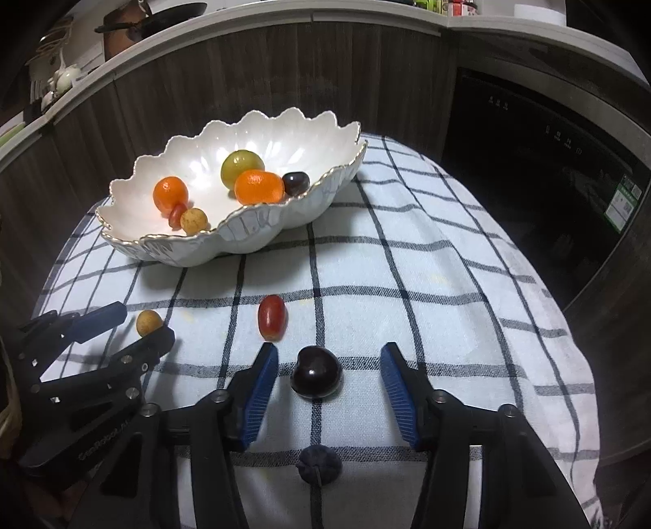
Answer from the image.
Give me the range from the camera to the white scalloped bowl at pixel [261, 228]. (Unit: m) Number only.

0.149

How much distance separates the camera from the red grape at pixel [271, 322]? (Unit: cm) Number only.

14.8

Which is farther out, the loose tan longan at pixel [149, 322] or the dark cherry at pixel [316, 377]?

loose tan longan

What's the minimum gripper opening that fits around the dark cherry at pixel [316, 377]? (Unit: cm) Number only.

2.5

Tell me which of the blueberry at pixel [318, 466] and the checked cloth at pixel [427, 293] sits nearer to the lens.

blueberry

